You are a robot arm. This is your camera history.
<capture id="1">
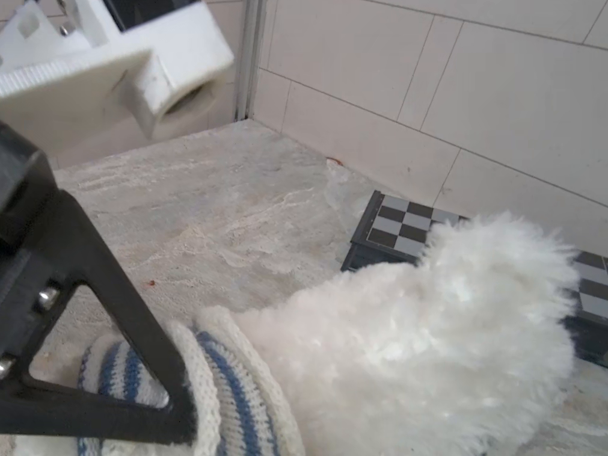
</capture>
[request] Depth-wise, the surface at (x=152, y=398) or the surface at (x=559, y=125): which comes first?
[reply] The surface at (x=152, y=398), it seems.
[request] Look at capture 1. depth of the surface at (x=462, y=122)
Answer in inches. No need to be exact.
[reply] Estimated at 25 inches.
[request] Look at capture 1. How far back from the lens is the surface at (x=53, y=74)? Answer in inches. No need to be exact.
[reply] It's about 4 inches away.
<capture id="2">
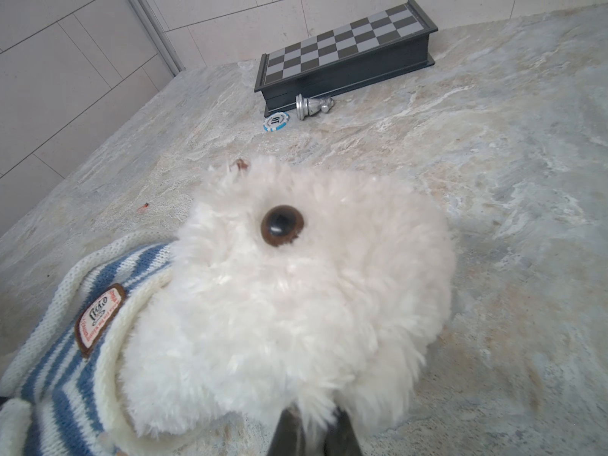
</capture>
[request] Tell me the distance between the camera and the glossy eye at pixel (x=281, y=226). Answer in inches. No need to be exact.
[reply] Somewhere near 4 inches.
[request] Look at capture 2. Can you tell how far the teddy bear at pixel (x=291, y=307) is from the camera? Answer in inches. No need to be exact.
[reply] 3 inches from the camera.
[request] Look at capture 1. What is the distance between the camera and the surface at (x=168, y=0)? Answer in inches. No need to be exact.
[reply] Roughly 5 inches.
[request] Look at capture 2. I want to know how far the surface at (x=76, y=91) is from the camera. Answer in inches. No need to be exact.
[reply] Looks like 23 inches.
